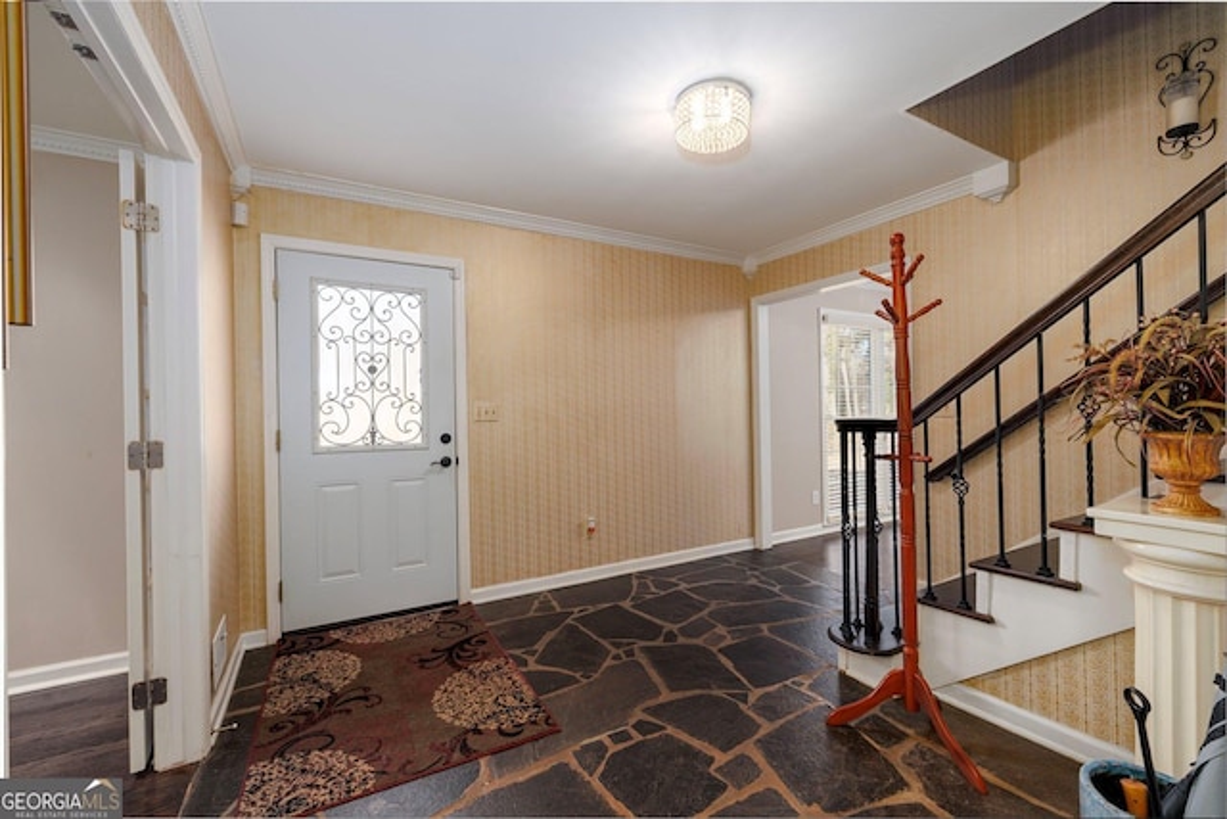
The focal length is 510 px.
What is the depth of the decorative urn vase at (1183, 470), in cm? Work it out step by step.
Opposite edges: (1183, 432), (1183, 517)
Real size ~ 20.8 cm
Size in pixels = 517 - 432 = 85 px
Depth = focal length * real size / size in pixels = 510 * 20.8 / 85 = 124.8 cm
